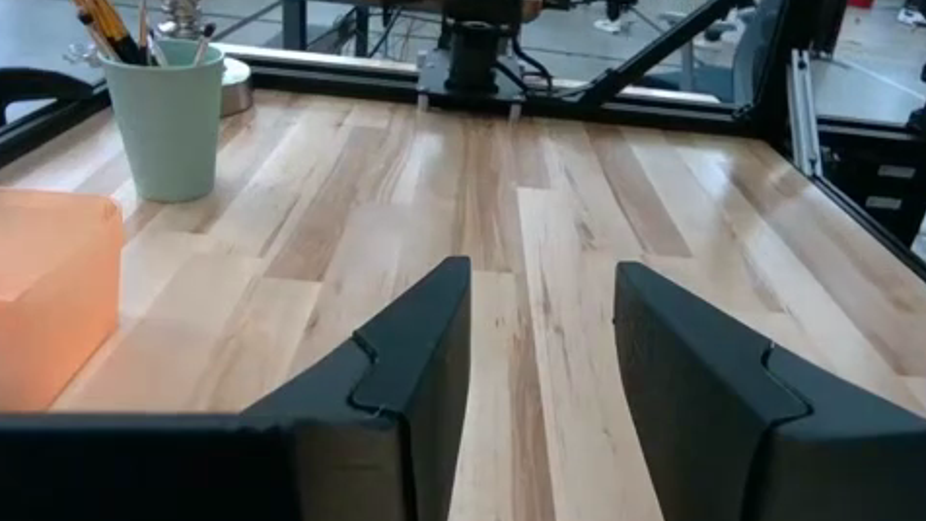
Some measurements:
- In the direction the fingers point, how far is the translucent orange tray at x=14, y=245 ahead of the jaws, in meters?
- Roughly 0.215 m ahead of the tips.
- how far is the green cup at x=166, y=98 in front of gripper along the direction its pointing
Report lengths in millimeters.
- The green cup at x=166, y=98: 334 mm.
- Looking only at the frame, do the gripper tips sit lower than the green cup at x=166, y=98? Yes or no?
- Yes.
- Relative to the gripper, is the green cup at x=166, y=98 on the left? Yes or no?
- Yes.
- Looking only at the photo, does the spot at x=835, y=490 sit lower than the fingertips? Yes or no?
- Yes.
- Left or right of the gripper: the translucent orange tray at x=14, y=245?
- left
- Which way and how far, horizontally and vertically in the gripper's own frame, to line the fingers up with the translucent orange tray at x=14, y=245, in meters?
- Shift 0.274 m left and 0.089 m down.
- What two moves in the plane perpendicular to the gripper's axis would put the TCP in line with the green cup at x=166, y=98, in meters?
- The gripper should go 0.238 m left and 0.031 m down.
